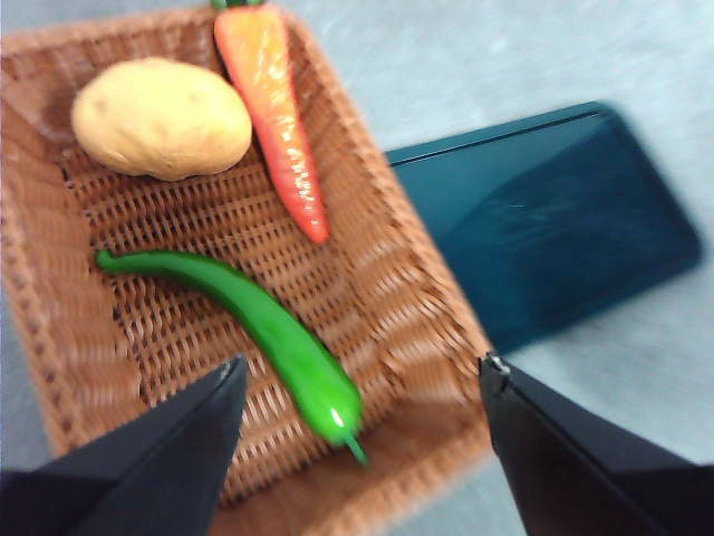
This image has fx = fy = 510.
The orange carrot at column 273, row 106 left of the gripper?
yes

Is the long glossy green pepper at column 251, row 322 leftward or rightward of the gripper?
left

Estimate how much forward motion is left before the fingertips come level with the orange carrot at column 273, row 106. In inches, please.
about 8.0 in

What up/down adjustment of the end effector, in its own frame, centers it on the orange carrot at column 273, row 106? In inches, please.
up by 2.2 in

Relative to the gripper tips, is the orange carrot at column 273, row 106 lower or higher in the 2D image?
higher

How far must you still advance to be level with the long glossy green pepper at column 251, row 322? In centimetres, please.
about 12.5 cm

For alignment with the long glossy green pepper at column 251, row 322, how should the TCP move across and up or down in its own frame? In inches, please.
left by 2.4 in, down by 1.9 in

